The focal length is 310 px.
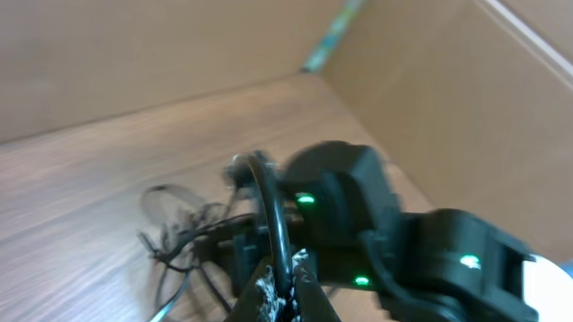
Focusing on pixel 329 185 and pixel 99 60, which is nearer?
pixel 329 185

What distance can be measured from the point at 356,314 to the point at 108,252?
0.464m

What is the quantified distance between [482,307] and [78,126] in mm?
666

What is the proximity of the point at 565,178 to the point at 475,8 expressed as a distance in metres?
0.426

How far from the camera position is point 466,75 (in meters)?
0.744

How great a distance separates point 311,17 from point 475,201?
0.644m

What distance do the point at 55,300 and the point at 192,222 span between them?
223 mm

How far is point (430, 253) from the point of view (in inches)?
8.30

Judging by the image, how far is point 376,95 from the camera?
923 mm

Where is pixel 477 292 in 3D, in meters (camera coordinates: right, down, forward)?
(0.116, 0.081, 0.188)

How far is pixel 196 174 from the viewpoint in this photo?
63.8 cm

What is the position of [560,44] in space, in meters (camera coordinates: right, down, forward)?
(0.546, -0.231, 0.614)

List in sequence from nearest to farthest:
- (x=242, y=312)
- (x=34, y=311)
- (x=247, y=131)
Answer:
(x=242, y=312)
(x=34, y=311)
(x=247, y=131)

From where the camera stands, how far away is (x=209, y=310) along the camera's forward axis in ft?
1.663

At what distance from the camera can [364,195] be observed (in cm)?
20.6

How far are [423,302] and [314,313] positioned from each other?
171 millimetres

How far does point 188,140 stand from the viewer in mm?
676

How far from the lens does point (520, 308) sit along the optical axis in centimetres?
19.0

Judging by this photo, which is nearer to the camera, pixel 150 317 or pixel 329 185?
pixel 329 185

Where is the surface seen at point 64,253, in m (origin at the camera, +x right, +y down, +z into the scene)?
(-0.333, 0.138, 0.467)

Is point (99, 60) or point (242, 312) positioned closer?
point (242, 312)

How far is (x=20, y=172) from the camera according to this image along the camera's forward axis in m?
0.505

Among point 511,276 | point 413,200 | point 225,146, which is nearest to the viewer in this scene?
point 511,276
